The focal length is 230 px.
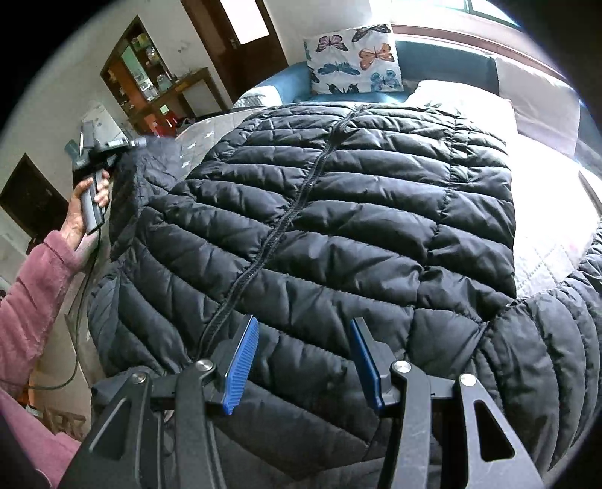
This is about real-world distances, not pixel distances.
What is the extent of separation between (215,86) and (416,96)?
171.6cm

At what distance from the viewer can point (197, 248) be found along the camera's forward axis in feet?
0.636

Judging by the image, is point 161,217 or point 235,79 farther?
point 235,79

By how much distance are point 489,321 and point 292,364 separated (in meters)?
0.120

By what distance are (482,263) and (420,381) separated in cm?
10.1

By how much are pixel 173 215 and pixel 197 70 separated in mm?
2042

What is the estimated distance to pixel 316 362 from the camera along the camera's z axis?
0.122 meters

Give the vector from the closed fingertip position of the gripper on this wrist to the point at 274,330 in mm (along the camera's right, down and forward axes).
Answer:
(-17, 10, 12)

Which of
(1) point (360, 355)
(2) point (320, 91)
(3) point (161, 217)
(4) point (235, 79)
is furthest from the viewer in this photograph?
(4) point (235, 79)

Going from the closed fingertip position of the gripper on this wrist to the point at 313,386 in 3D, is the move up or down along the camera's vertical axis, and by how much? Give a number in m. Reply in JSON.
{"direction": "down", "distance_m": 0.035}

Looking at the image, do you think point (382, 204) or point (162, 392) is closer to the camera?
point (162, 392)

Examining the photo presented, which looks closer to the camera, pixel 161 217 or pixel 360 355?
pixel 360 355

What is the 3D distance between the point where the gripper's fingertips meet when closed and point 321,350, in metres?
0.021

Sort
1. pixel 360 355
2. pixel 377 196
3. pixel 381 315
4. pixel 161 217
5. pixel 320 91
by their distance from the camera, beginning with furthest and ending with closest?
pixel 320 91 → pixel 161 217 → pixel 377 196 → pixel 381 315 → pixel 360 355

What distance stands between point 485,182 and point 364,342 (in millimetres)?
169

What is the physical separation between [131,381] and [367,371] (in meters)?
0.089

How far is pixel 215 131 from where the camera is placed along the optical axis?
0.456 metres

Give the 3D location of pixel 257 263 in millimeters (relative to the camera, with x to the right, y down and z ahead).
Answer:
(-33, 5, 176)

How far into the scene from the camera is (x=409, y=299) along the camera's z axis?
0.404 feet

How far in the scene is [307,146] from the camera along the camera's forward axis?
24.2 cm

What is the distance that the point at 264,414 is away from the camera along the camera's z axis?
0.110 metres

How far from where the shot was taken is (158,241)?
8.33 inches

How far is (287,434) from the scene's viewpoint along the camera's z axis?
0.099 m

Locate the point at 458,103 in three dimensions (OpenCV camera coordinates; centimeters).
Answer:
(62.2, -60.6, 59.7)

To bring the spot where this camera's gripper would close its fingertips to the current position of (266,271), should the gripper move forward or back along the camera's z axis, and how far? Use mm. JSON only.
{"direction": "forward", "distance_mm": 39}

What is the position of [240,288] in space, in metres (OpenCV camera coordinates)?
(-0.044, 0.023, 0.166)

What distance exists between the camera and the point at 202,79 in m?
1.446
